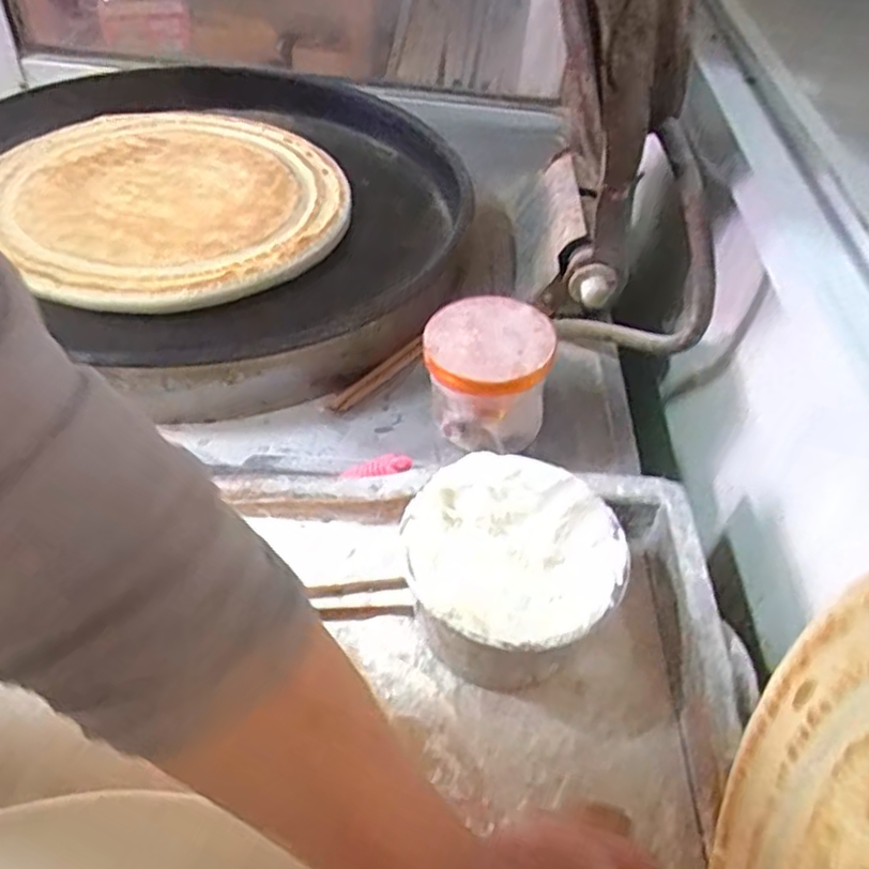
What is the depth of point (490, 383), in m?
0.529
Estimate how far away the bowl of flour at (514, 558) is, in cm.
46.5
